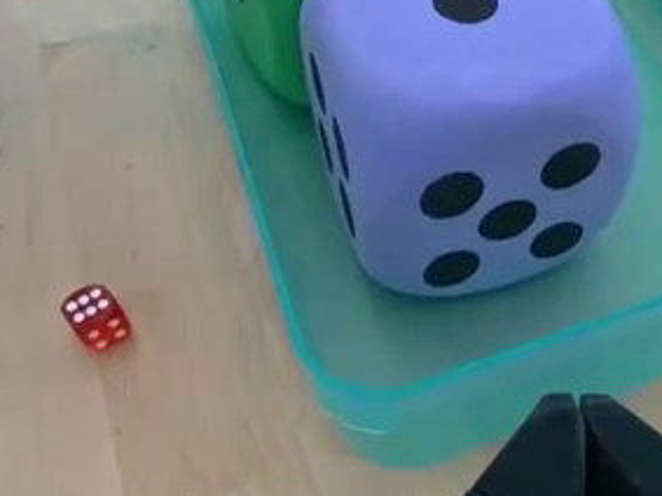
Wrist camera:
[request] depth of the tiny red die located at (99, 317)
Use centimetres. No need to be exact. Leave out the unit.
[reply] 23
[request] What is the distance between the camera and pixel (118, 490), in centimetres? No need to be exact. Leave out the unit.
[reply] 21
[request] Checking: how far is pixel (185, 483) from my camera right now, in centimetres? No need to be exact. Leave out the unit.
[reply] 21
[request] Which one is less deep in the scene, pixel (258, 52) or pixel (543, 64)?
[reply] pixel (543, 64)
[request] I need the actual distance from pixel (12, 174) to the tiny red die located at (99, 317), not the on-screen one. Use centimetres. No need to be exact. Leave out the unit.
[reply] 8
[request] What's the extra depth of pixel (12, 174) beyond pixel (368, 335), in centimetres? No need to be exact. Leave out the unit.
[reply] 5
